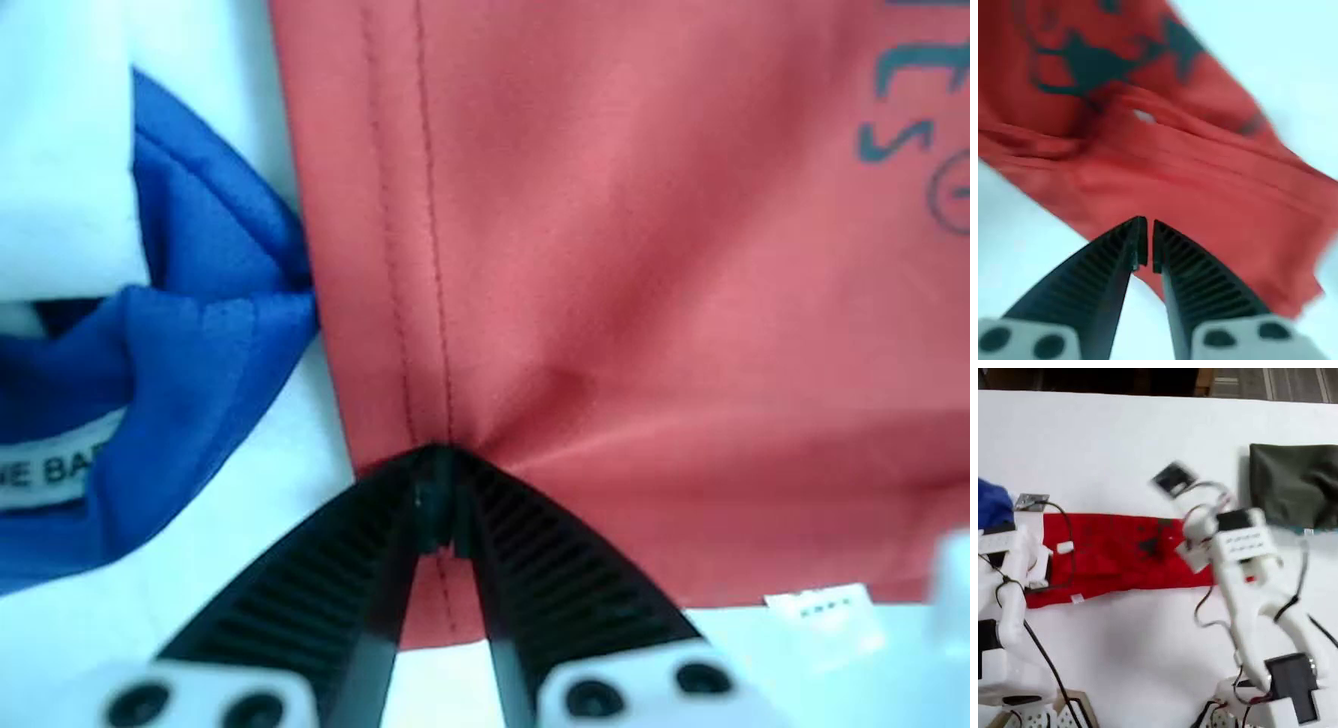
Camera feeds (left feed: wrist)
The z-distance from the camera to the stitched hem located at 426,334 is 11 cm.
The real-world distance between the point at 473,394 and the point at 249,425 is approximately 4 cm.
From the viewpoint of this photo, the point at 178,546 is 13 cm away.
As far as I can tell, the point at 249,425 is 10 cm from the camera.
The point at 315,338 has a depth from the camera of 11 cm.
